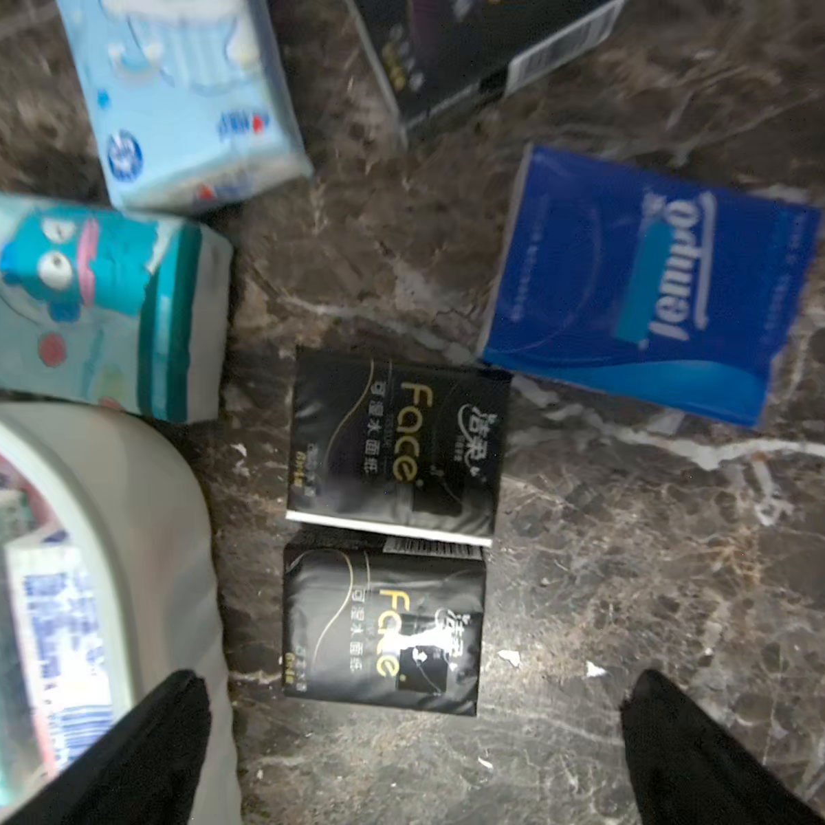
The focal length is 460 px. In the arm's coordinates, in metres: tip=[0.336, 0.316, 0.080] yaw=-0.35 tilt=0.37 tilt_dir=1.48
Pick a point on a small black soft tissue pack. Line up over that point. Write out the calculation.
Small black soft tissue pack: at (385, 628)
Where the gripper would land: (426, 585)
Gap right in the picture ≈ -0.012 m
Gap up in the picture ≈ -0.013 m
Picture right, in the arm's axes = (cos(yaw), sin(yaw)) = (cos(-0.35), sin(-0.35)) = (0.939, -0.343)
Picture up, in the arm's axes = (-sin(yaw), cos(yaw)) = (0.343, 0.939)
Move = gap right × picture right + gap up × picture up = -0.012 × (0.939, -0.343) + (-0.013) × (0.343, 0.939) = (-0.016, -0.008) m
Target = tip + move = (0.336, 0.316) + (-0.016, -0.008) = (0.320, 0.308) m
Length of the move = √((-0.016)² + (-0.008)²) = 0.018 m
Lined up before the move (within 0.02 m)? 0.018 < 0.02, so yes
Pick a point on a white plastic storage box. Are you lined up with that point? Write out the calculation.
White plastic storage box: at (155, 500)
Where the gripper would land: (426, 585)
Gap right in the picture ≈ -0.072 m
Gap up in the picture ≈ 0.028 m
Picture right, in the arm's axes = (cos(yaw), sin(yaw)) = (cos(-0.35), sin(-0.35)) = (0.939, -0.343)
Picture up, in the arm's axes = (-sin(yaw), cos(yaw)) = (0.343, 0.939)
Move = gap right × picture right + gap up × picture up = -0.072 × (0.939, -0.343) + 0.028 × (0.343, 0.939) = (-0.058, 0.051) m
Target = tip + move = (0.336, 0.316) + (-0.058, 0.051) = (0.278, 0.367) m
Length of the move = √((-0.058)² + 0.051²) = 0.077 m
Lined up (within 0.02 m)? 0.077 ≥ 0.02, so no
